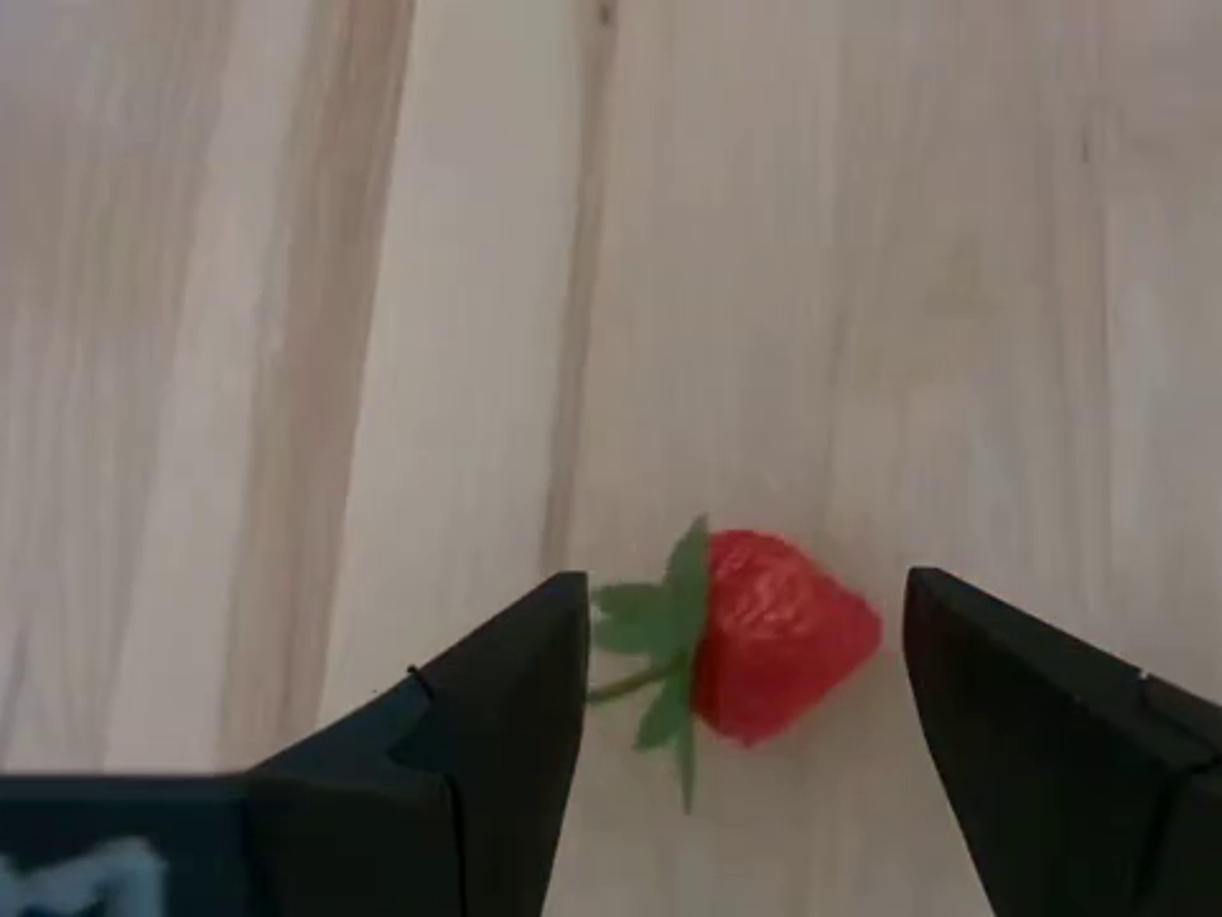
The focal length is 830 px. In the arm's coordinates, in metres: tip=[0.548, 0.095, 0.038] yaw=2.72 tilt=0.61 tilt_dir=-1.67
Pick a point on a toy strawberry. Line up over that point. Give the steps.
Toy strawberry: at (770, 632)
Where the gripper would land: (752, 606)
Gap right in the image ≈ 0.003 m
Gap up in the image ≈ -0.003 m
Image right, in the arm's axes = (cos(yaw), sin(yaw)) = (cos(2.72), sin(2.72)) = (-0.912, 0.409)
Image up, in the arm's axes = (-sin(yaw), cos(yaw)) = (-0.409, -0.912)
Move = gap right * image right + gap up * image up = 0.003 * (-0.912, 0.409) + (-0.003) * (-0.409, -0.912) = (-0.002, 0.004) m
Goal = tip + move = (0.548, 0.095) + (-0.002, 0.004) = (0.546, 0.099) m
Length of the move = sqrt((-0.002)^2 + 0.004^2) = 0.004 m
Lined up to begin with (within 0.02 m)? 0.004 < 0.02, so yes
